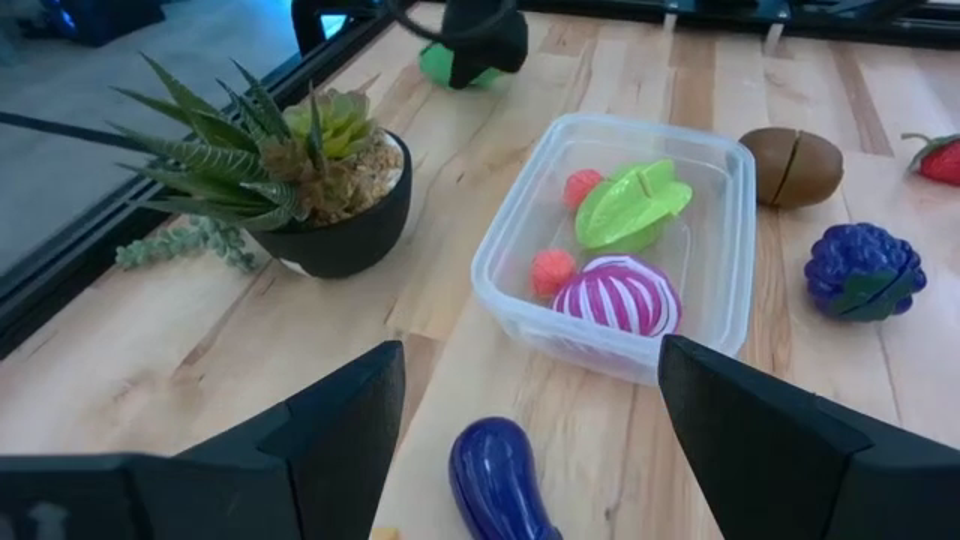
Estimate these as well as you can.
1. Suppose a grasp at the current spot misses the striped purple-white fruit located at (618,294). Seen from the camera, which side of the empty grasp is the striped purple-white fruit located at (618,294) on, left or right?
Right.
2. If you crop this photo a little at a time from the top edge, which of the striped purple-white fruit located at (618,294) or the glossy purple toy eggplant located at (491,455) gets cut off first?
The striped purple-white fruit.
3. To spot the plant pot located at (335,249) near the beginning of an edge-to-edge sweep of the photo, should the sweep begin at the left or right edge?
Left.
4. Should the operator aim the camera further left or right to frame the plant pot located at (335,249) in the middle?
Left.
